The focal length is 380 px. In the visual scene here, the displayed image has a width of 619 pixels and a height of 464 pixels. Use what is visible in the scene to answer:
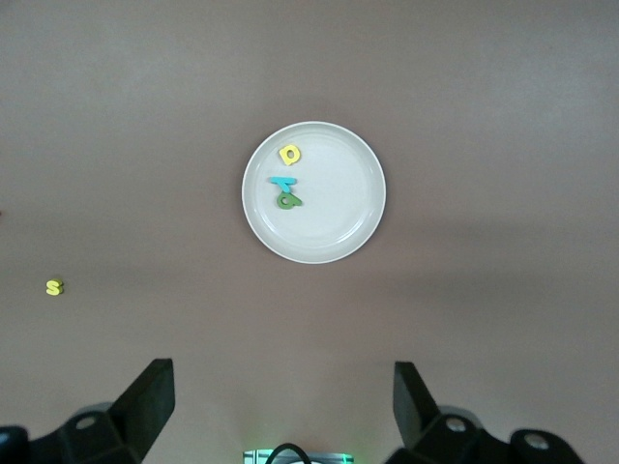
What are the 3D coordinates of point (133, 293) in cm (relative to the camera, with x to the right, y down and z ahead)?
(-27.9, 9.4, 58.4)

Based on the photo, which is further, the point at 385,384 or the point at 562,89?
the point at 385,384

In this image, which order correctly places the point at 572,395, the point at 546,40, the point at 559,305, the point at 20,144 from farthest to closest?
1. the point at 572,395
2. the point at 559,305
3. the point at 20,144
4. the point at 546,40

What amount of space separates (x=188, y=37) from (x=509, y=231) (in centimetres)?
52.4

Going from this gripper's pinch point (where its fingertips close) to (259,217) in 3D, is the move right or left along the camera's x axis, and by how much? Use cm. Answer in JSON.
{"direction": "left", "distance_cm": 6.4}

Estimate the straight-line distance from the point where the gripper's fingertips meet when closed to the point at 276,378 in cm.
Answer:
49.5

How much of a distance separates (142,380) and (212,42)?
47.6 centimetres

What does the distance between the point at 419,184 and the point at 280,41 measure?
0.884 ft

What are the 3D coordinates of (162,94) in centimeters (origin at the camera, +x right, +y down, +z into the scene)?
(-20.4, -19.0, 50.6)

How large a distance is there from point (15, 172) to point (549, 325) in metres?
0.839

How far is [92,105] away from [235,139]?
0.201 m

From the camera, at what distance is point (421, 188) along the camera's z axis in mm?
535

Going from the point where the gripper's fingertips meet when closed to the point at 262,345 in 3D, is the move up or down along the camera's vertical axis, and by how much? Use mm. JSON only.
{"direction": "down", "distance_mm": 122}

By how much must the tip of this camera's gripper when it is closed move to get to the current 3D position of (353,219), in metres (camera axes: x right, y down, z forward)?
(0.071, -0.079, 0.380)

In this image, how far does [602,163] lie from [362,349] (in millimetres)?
443

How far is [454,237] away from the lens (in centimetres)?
55.3

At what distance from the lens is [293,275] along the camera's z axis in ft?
1.880

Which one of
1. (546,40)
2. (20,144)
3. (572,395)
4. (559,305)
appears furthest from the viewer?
(572,395)

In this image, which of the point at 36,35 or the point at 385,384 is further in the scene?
the point at 385,384

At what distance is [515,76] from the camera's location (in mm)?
496

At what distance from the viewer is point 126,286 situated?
0.581 m

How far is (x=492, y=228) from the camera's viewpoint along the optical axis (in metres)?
0.549

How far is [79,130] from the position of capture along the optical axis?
20.44 inches

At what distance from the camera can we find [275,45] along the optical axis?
1.604 feet

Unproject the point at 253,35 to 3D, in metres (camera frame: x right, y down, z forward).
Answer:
(-0.076, -0.259, 0.486)

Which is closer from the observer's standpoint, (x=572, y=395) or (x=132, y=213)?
(x=132, y=213)

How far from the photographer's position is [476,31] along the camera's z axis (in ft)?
1.581
